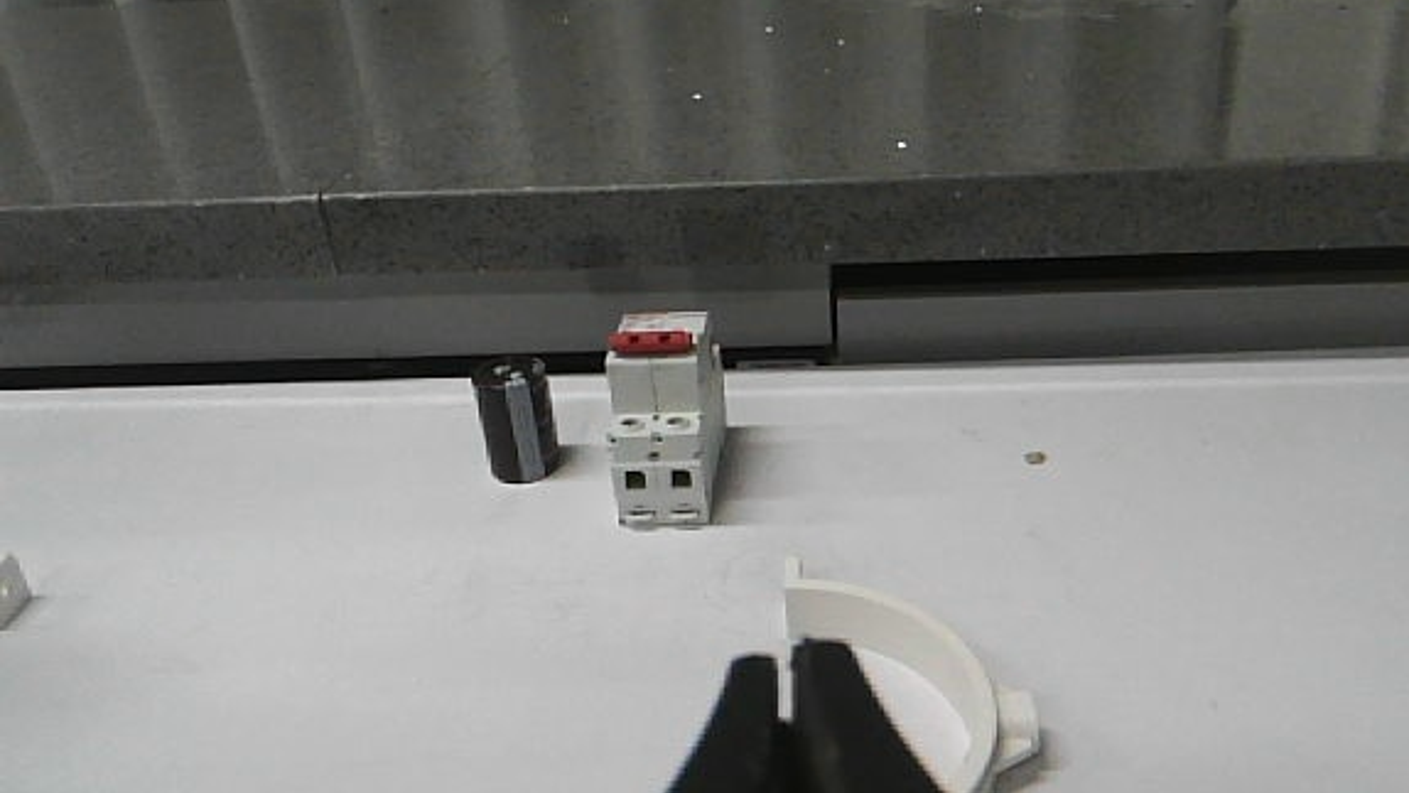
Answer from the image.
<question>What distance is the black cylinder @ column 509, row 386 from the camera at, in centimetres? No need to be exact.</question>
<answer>I'd say 49 centimetres.</answer>
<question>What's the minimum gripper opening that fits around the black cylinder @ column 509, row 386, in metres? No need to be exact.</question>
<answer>0.03 metres</answer>
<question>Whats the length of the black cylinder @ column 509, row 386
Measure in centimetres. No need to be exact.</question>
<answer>I'd put the black cylinder @ column 509, row 386 at 5 centimetres.</answer>
